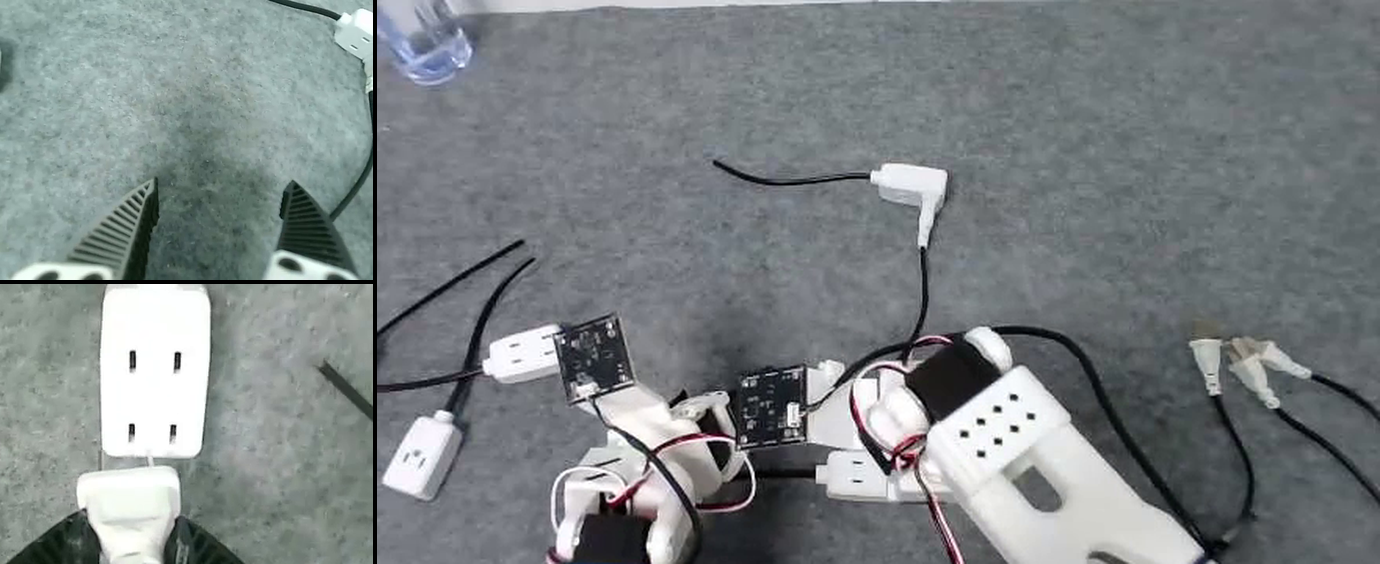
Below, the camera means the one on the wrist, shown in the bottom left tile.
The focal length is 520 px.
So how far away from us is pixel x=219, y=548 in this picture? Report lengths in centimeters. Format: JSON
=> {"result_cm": 11.4}
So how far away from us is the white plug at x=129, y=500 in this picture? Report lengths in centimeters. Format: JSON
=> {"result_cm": 12.3}
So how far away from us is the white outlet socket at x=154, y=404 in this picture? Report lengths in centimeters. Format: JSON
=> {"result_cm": 14.5}
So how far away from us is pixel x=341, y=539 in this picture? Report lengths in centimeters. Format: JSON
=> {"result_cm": 19.3}
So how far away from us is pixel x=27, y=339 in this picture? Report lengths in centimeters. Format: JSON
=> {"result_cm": 15.7}
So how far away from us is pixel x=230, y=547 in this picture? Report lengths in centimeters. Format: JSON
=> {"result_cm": 19.1}
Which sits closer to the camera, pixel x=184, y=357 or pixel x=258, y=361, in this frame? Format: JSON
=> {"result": "pixel x=184, y=357"}
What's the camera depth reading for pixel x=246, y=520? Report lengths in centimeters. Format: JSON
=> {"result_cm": 18.7}
